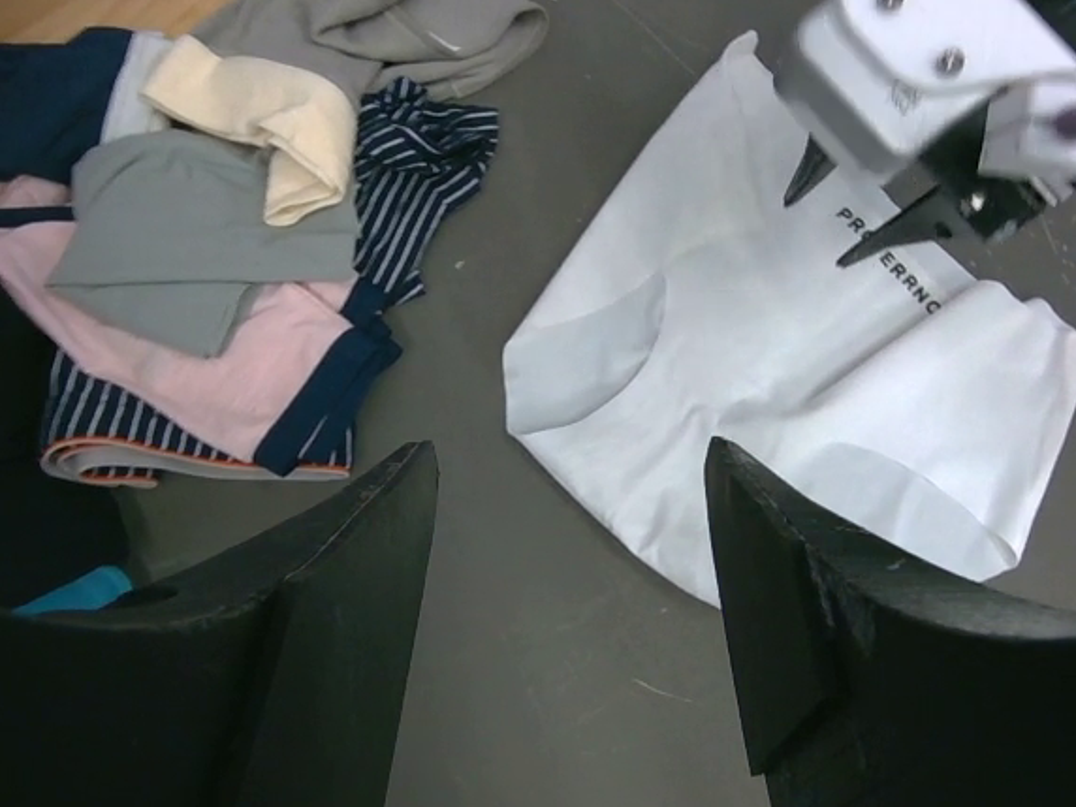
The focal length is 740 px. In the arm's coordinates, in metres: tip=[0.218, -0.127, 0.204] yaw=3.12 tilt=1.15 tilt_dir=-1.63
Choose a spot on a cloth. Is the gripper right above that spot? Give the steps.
Cloth: at (911, 394)
Going straight down, the gripper lands at: (533, 523)
Gap right in the picture ≈ 0.184 m
Gap up in the picture ≈ 0.064 m
Picture right, in the arm's axes = (cos(yaw), sin(yaw)) = (cos(3.12), sin(3.12)) = (-1.000, 0.022)
Picture up, in the arm's axes = (-sin(yaw), cos(yaw)) = (-0.022, -1.000)
Move = gap right × picture right + gap up × picture up = 0.184 × (-1.000, 0.022) + 0.064 × (-0.022, -1.000) = (-0.185, -0.060) m
New position = tip + move = (0.218, -0.127) + (-0.185, -0.060) = (0.033, -0.187) m
Length of the move = √((-0.185)² + (-0.060)²) = 0.194 m
Lined up (within 0.02 m)? 0.194 ≥ 0.02, so no
